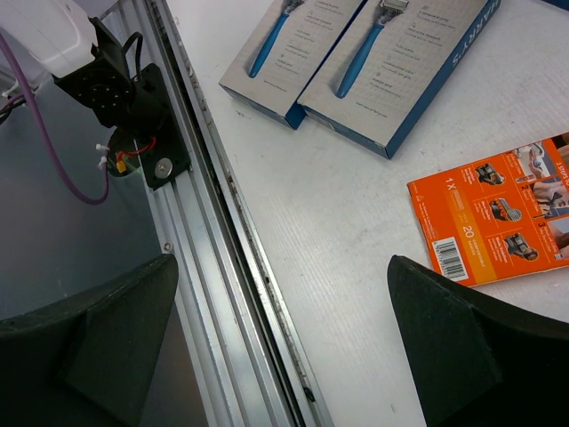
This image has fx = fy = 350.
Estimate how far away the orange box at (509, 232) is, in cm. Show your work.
Physical size ≈ 9.6 cm
Endpoints: (487, 158), (522, 274)
Size in the image = sqrt((522 - 487)^2 + (274 - 158)^2) = 121 px
Depth = focal length * physical size / size in the image = 350 * 9.6 / 121 = 27.8 cm
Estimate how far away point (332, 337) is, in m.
0.330
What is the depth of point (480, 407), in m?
0.077
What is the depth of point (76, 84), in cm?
36.7
